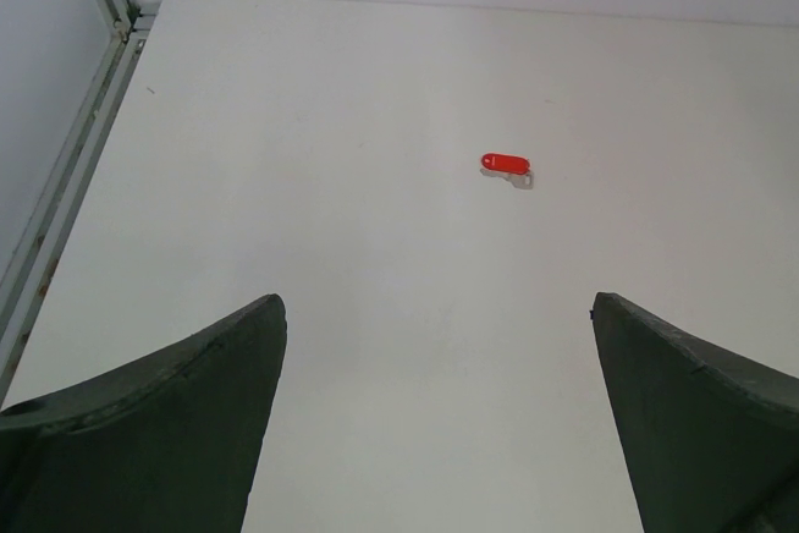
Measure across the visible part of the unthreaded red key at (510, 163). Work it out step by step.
Actual size ≈ 4.8 cm
Endpoints: (481, 159), (529, 167)
Size in the image = √((529 - 481)² + (167 - 159)²) = 49 px
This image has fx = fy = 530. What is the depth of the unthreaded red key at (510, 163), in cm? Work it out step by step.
Distance = focal length × actual size / size in the image = 530 × 4.8 / 49 = 51.9 cm
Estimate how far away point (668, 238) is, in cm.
49.8
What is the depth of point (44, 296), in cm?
42.3
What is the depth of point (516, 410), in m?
0.391
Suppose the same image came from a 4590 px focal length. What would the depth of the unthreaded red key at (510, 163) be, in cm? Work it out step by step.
Distance = focal length × actual size / size in the image = 4590 × 4.8 / 49 = 449.6 cm
